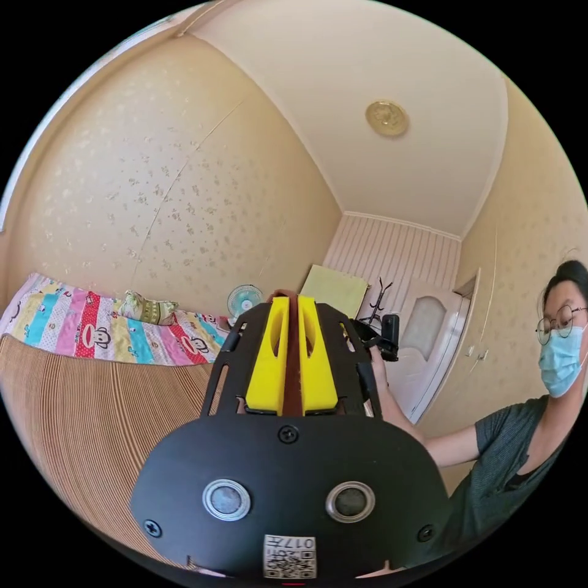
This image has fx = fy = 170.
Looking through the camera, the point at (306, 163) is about 230.1 centimeters away.
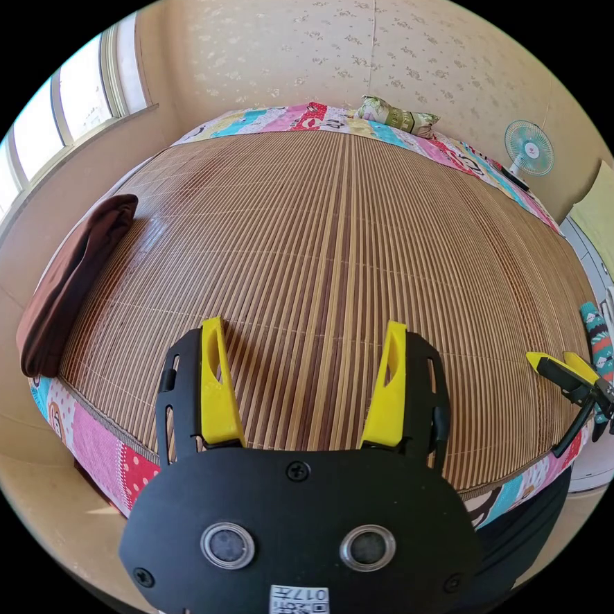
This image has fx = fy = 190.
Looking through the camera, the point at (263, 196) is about 34.4 centimeters away.
